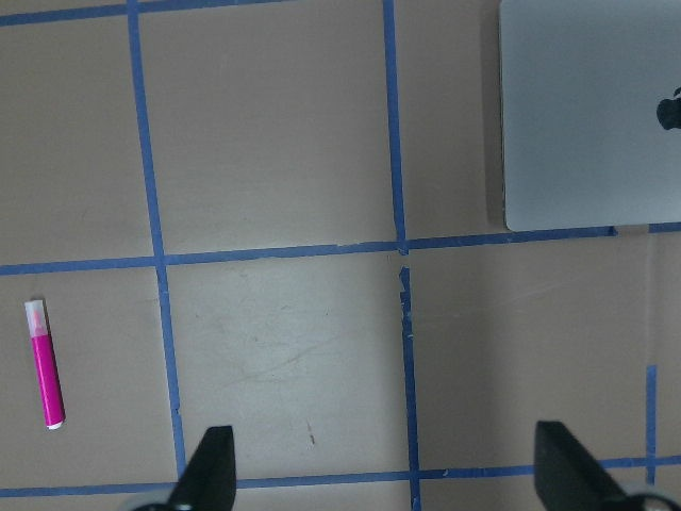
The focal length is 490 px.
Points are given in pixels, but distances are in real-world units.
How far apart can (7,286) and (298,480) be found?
35.7 centimetres

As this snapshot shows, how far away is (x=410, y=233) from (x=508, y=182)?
0.103m

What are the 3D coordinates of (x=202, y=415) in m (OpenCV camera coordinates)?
(-0.145, 0.163, 0.510)

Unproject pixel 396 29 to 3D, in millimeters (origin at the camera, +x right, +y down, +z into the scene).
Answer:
(49, -213, 459)

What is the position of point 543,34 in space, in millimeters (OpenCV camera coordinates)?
(183, -204, 450)

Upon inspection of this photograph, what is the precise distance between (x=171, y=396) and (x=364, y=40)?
40.0 cm

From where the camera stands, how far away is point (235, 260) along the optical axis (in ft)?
1.606

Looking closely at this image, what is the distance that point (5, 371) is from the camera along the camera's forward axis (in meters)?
0.509

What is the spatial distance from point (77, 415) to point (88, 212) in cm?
21.3

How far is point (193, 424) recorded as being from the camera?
51.1cm

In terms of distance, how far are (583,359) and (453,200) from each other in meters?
0.206

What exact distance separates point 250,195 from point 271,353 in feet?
0.527

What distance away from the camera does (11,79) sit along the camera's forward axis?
1.553 ft

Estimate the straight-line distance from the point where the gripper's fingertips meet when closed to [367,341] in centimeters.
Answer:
33.7

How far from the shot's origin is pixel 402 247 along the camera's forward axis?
0.484 metres

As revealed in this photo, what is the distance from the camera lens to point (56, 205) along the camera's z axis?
0.487 m

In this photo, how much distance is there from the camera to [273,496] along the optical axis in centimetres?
51.8

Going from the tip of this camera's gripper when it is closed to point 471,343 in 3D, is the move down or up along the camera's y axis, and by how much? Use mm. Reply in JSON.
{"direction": "down", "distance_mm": 28}

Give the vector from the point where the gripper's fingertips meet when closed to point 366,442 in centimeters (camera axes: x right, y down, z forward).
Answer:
(1.1, 13.3, 34.8)

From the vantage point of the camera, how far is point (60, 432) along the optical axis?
0.516 metres

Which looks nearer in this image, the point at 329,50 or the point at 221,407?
the point at 329,50

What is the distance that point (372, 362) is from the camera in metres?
0.498

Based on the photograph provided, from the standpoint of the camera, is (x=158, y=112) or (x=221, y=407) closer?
(x=158, y=112)

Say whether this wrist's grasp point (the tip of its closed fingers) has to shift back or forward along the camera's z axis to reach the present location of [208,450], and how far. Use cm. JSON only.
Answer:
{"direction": "back", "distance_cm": 3.1}
